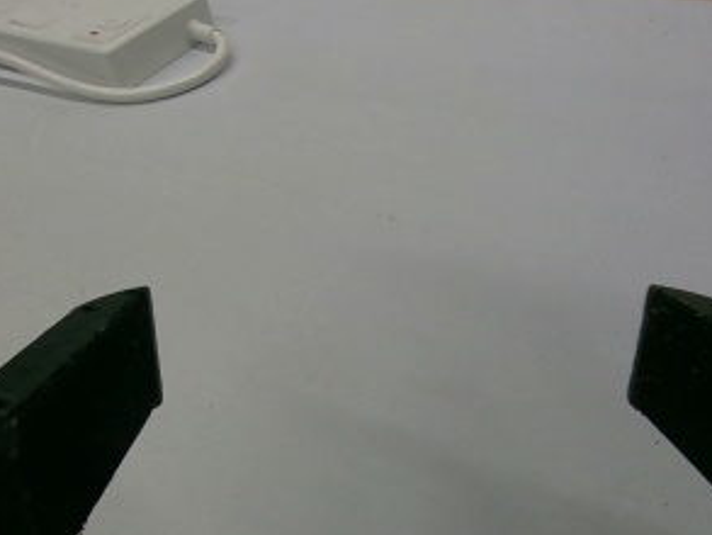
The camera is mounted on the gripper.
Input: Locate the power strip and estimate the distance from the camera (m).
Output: x=64, y=27, 0.296 m
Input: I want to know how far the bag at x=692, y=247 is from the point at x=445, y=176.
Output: I can't find the bag in this picture.
